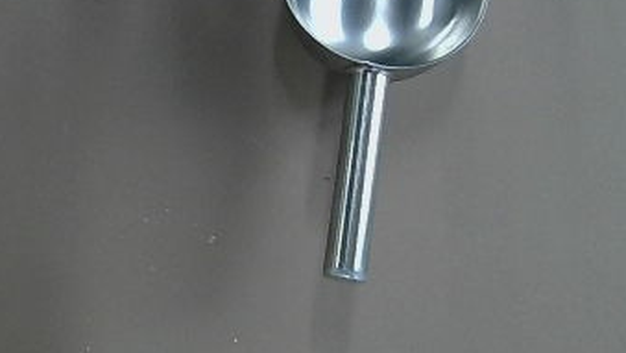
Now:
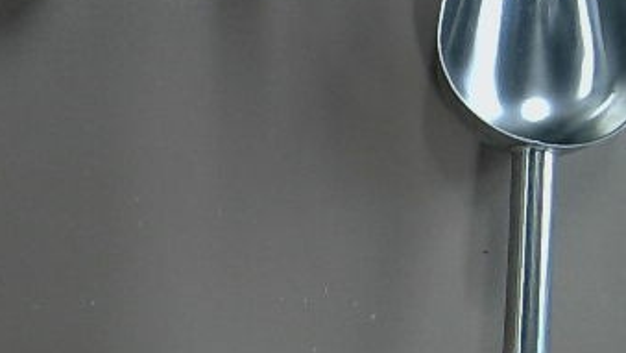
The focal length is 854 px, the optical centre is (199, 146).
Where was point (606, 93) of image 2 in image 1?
[445, 22]
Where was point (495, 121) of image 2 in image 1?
[334, 44]
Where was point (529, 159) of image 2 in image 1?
[361, 80]
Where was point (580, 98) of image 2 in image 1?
[421, 28]
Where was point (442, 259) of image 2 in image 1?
[284, 185]
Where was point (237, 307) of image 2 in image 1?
[78, 224]
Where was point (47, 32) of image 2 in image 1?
out of view
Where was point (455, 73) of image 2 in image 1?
out of view
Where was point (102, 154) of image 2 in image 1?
out of view
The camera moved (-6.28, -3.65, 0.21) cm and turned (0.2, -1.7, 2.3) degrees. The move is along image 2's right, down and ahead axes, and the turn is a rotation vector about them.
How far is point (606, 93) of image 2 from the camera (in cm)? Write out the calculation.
Match in image 1: (445, 22)
Lens distortion: small
Without the rotation = (445, 22) rotated by (-0.2, 1.7, -2.3) degrees = (467, 14)
Disparity in x = 467 − 606 = -139 px
Pixels from centre = 467 − 199 = 268 px
Depth = (focal length × move right − pixels from centre × move ahead) ÷ disparity = (854 × (-6.28) − 268 × 0.21) ÷ (-139) = (-5363.12 − 56.28) ÷ (-139) = -5419.4 ÷ (-139) = 39.0 cm
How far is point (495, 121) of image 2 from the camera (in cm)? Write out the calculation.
Match in image 1: (334, 44)
Lens distortion: small
Without the rotation = (334, 44) rotated by (-0.2, 1.7, -2.3) degrees = (356, 41)
Disparity in x = 356 − 495 = -139 px
Pixels from centre = 356 − 199 = 157 px
Depth = (focal length × move right − pixels from centre × move ahead) ÷ disparity = (854 × (-6.28) − 157 × 0.21) ÷ (-139) = (-5363.12 − 32.97) ÷ (-139) = -5396.09 ÷ (-139) = 38.8 cm
